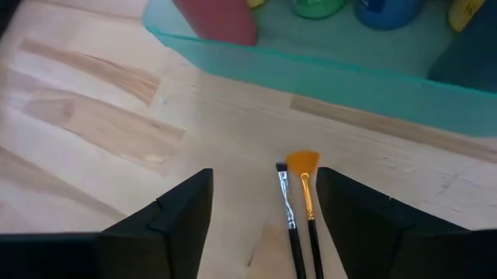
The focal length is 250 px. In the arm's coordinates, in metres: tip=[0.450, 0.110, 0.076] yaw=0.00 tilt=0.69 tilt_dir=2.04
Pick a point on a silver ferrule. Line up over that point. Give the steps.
Silver ferrule: at (282, 173)
Spot straight below the gripper: (301, 188)
Gap right in the picture ≈ -0.014 m
Gap up in the picture ≈ 0.011 m
Picture right, in the arm's axes = (cos(yaw), sin(yaw)) = (cos(0.00), sin(0.00)) = (1.000, 0.000)
Picture up, in the arm's axes = (-sin(yaw), cos(yaw)) = (0.000, 1.000)
Move = gap right × picture right + gap up × picture up = -0.014 × (1.000, 0.000) + 0.011 × (0.000, 1.000) = (-0.014, 0.011) m
Goal = tip + move = (0.450, 0.110) + (-0.014, 0.011) = (0.436, 0.121) m
Distance to move = √((-0.014)² + 0.011²) = 0.018 m
Lined up before the move (within 0.02 m)? 0.018 < 0.02, so yes
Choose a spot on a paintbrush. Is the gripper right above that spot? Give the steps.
Paintbrush: at (303, 160)
Spot straight below the gripper: (301, 188)
Gap right in the picture ≈ 0.002 m
Gap up in the picture ≈ 0.021 m
Picture right, in the arm's axes = (cos(yaw), sin(yaw)) = (cos(0.00), sin(0.00)) = (1.000, 0.000)
Picture up, in the arm's axes = (-sin(yaw), cos(yaw)) = (0.000, 1.000)
Move = gap right × picture right + gap up × picture up = 0.002 × (1.000, 0.000) + 0.021 × (0.000, 1.000) = (0.002, 0.021) m
Goal = tip + move = (0.450, 0.110) + (0.002, 0.021) = (0.452, 0.131) m
Distance to move = √(0.002² + 0.021²) = 0.021 m
Lined up (within 0.02 m)? 0.021 ≥ 0.02, so no
